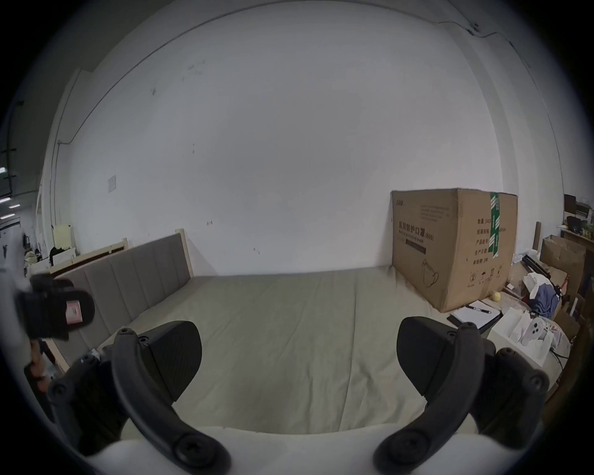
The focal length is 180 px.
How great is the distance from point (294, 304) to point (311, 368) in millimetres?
372

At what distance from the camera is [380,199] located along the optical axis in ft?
3.42

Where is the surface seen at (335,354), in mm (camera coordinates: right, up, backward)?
(122, -364, -466)

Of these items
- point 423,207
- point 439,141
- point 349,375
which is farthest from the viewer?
point 439,141

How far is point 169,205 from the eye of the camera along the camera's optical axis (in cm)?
117.2

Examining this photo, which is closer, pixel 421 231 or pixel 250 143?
pixel 421 231

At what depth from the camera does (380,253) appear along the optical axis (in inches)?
43.80

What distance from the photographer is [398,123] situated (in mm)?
912

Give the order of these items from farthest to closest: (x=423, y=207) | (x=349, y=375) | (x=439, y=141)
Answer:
1. (x=439, y=141)
2. (x=423, y=207)
3. (x=349, y=375)

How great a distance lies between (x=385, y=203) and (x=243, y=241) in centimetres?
98.2

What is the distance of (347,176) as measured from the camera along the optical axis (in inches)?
40.80

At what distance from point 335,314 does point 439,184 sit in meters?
1.14

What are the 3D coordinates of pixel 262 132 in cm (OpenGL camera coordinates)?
(-22.4, 69.8, -101.9)

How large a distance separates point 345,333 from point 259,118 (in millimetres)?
1298

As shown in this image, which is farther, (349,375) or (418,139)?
(418,139)

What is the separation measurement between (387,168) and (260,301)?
1.10 metres

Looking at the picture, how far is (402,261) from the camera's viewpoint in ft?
3.10

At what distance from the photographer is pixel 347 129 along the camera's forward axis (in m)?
0.97

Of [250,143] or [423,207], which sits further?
[250,143]

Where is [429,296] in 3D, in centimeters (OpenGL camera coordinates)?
(61.1, -27.2, -63.4)

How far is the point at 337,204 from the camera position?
1078 mm

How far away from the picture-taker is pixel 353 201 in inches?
41.89

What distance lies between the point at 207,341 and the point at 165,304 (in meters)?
0.50
